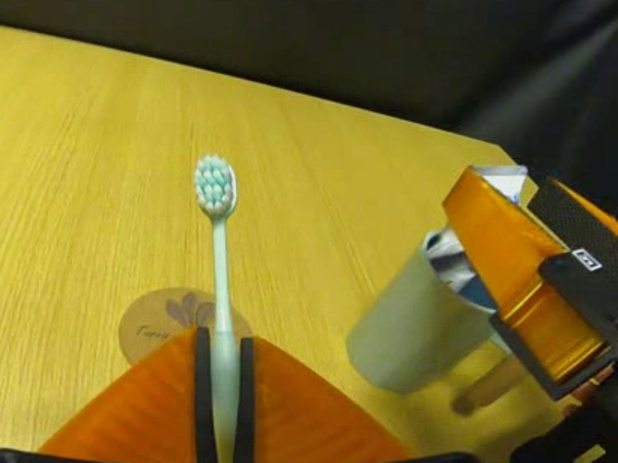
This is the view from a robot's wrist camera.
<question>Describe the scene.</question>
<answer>An orange-fingered gripper holds a pale green toothbrush upright over a wooden table. A round brown coaster lies beneath it, and a pale cup stands to the right near another orange and black gripper. The background is dark.</answer>
<question>What is the depth value of the round cork coaster seen at 160,322? Use cm.</question>
<answer>26.9 cm</answer>
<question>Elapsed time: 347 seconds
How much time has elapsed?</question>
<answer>347 seconds have elapsed.</answer>
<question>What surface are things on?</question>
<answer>A light wooden tabletop.</answer>
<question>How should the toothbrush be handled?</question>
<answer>Grip it by the handle and keep the bristles from touching other things.</answer>
